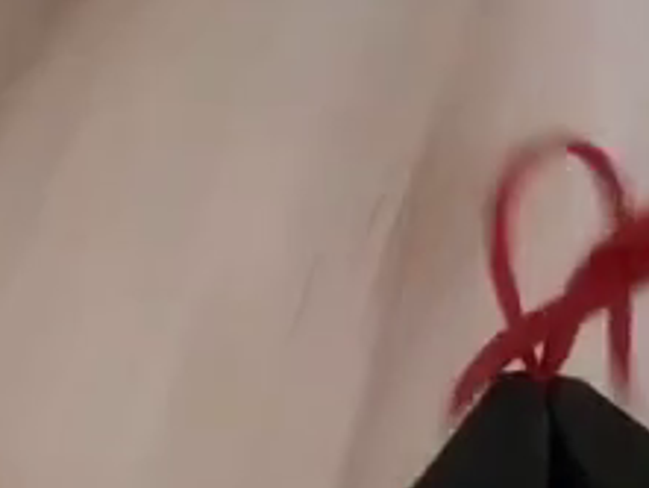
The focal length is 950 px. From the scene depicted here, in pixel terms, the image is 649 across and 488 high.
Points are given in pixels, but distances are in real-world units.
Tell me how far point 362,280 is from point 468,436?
163 mm

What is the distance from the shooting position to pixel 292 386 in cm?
23.2

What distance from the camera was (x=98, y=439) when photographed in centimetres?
22.2

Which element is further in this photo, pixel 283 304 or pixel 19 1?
pixel 19 1

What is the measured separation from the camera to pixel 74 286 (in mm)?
243

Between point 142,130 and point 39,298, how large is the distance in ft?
0.19

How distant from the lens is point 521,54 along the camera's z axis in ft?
0.98

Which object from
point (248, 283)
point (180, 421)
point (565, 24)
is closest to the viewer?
point (180, 421)

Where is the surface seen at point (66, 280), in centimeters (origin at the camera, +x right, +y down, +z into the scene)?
(-6.2, 0.9, 24.4)

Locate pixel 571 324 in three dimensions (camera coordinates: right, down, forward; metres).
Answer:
(0.066, 0.022, 0.247)

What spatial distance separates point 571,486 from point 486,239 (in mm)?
182

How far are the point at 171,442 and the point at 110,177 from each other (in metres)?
0.08

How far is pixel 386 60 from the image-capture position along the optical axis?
0.29 meters

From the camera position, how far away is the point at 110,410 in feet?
0.74

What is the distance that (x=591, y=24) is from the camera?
1.019ft

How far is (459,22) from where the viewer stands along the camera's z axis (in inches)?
11.99

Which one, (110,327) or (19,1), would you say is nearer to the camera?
(110,327)

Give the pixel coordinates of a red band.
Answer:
(621, 254)
